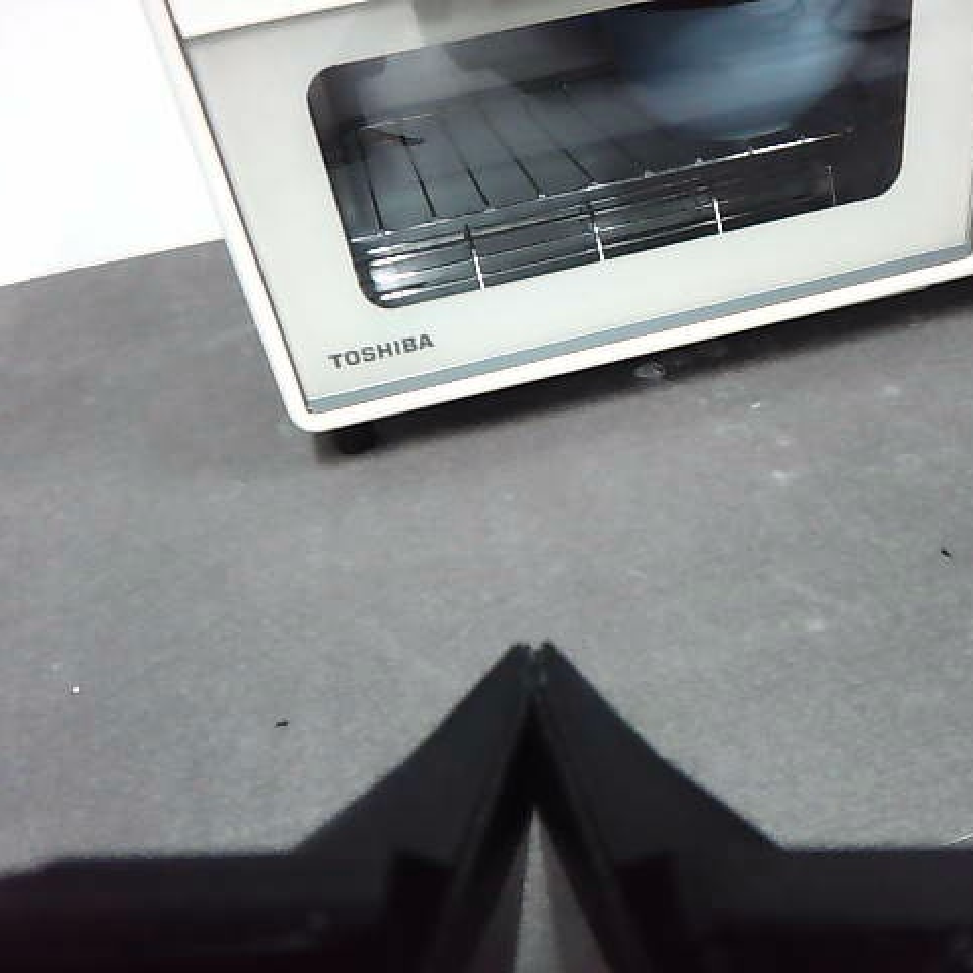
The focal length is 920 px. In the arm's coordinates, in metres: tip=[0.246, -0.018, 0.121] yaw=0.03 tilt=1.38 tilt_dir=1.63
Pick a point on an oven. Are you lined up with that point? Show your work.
Oven: pixel (572, 181)
Going straight down, the gripper lands: below the picture
Error right in the picture ~ 0.014 m
Error up in the picture ~ 0.266 m
Picture right, in the arm's axes = (cos(yaw), sin(yaw)) = (cos(0.03), sin(0.03)) = (1.000, 0.030)
Picture up, in the arm's axes = (-sin(yaw), cos(yaw)) = (-0.030, 1.000)
Move = error right * picture right + error up * picture up = 0.014 * (1.000, 0.030) + 0.266 * (-0.030, 1.000) = (0.006, 0.266) m
Target = tip + move = (0.246, -0.018) + (0.006, 0.266) = (0.252, 0.248) m
Distance to move = sqrt(0.006**2 + 0.266**2) = 0.266 m
Lined up (within 0.02 m)? 0.266 >= 0.02, so no
